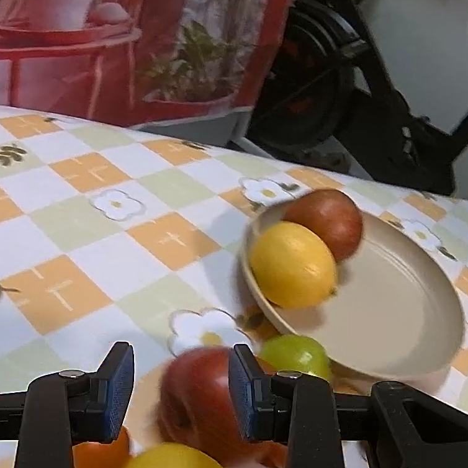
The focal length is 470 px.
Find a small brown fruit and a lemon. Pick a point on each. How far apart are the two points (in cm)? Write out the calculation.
Small brown fruit: pixel (328, 213), depth: about 33.4 cm
Lemon: pixel (293, 265), depth: about 29.8 cm
Offset across the image: about 5.2 cm
Depth offset = 33.4 - 29.8 = 3.6 cm
Total distance = sqrt(offset across the image^2 + depth offset^2) = sqrt(5.2^2 + 3.6^2) = 6.3 cm
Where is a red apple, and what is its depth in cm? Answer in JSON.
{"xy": [196, 414], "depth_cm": 19.8}
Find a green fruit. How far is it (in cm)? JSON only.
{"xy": [286, 352], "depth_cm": 24.6}
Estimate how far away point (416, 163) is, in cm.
115.8
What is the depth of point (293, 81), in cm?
134.1
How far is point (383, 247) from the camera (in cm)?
40.2
